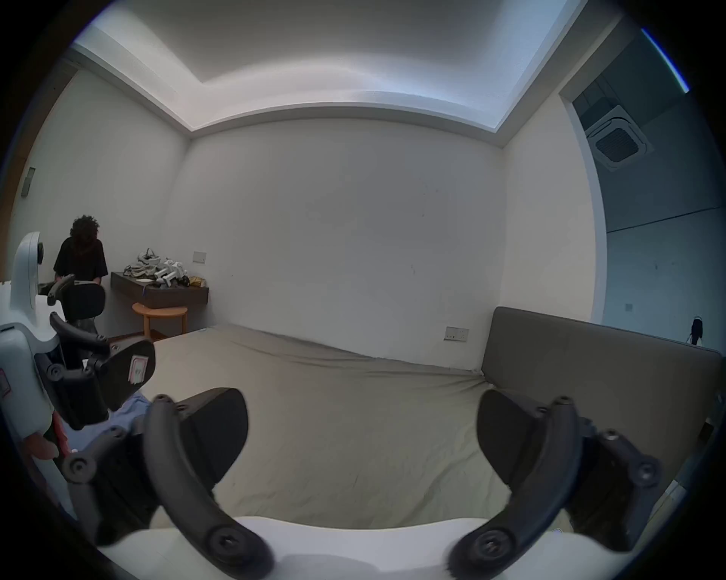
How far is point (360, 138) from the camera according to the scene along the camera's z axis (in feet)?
4.69

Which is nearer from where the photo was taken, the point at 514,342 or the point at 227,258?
the point at 514,342

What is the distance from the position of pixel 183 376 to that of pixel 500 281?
1969mm

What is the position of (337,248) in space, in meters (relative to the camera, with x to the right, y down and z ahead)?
(-0.181, -0.290, 1.463)

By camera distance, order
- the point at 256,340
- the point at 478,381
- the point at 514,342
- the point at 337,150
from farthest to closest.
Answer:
the point at 337,150 > the point at 256,340 > the point at 478,381 > the point at 514,342

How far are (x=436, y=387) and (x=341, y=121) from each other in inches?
82.32

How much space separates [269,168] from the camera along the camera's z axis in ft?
4.86

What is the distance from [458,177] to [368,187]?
2.313ft

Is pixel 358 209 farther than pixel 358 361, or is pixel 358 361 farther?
pixel 358 209

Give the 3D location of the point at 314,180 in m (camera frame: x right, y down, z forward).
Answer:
(-0.372, -0.830, 1.461)

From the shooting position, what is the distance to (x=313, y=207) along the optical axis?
1.47m

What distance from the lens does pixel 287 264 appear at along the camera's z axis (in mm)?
1490

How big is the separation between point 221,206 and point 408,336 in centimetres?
188.3

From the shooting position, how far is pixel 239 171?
4.933 ft

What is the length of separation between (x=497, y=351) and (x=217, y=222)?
237.9cm

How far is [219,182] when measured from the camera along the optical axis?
4.990ft

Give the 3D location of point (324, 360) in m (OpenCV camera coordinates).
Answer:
(-0.231, 0.424, 1.239)

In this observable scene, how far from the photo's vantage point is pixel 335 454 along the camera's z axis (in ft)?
1.69

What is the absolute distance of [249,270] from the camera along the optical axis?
1516mm

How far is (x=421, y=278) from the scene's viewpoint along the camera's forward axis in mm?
1426

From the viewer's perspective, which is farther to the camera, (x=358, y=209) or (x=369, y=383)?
(x=358, y=209)

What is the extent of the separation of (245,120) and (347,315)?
6.764 ft

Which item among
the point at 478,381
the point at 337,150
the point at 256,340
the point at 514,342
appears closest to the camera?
the point at 514,342
